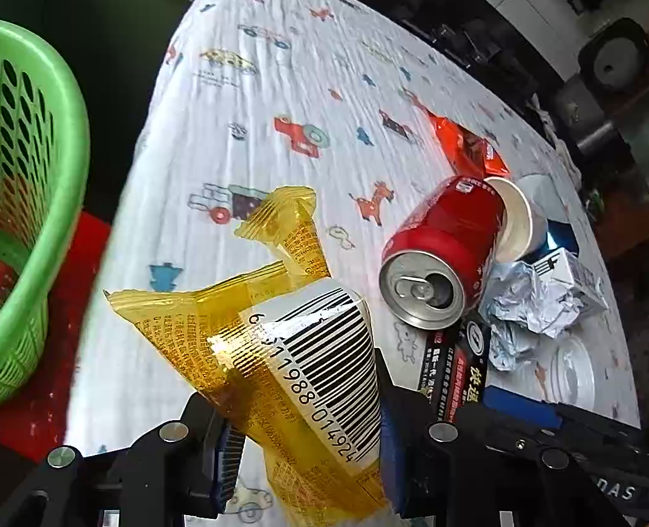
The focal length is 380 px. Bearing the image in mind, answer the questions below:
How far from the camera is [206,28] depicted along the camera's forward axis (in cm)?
27.2

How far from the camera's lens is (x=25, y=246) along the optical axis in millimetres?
297

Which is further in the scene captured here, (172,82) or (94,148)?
(94,148)

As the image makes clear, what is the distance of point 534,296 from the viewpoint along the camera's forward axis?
0.250 metres

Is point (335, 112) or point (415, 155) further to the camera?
point (415, 155)

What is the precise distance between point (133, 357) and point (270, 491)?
0.281 ft

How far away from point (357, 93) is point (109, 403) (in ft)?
1.065

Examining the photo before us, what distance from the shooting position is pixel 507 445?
74 millimetres

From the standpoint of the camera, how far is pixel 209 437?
0.255 ft

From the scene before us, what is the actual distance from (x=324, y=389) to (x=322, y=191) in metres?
0.179

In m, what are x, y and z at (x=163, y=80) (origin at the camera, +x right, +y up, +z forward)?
(-0.121, 0.139, 0.249)

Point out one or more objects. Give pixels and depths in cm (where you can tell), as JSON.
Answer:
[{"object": "paper cup", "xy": [513, 218]}, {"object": "cola can", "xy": [442, 250], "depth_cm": 19.8}, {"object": "yellow wrapper", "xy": [280, 352], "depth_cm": 8.8}, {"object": "black box", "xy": [455, 365], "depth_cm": 22.3}, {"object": "orange wrapper", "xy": [468, 144], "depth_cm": 35.3}, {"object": "cloth", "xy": [280, 109], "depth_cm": 26.8}]

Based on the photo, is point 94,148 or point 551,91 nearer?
point 94,148

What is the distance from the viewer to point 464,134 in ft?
1.162

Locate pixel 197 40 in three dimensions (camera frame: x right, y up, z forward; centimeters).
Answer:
(-10.1, 18.2, 26.1)

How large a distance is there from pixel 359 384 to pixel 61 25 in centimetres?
75.8

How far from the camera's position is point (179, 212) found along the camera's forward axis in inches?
7.38

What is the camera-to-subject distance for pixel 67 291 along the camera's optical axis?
31.7cm
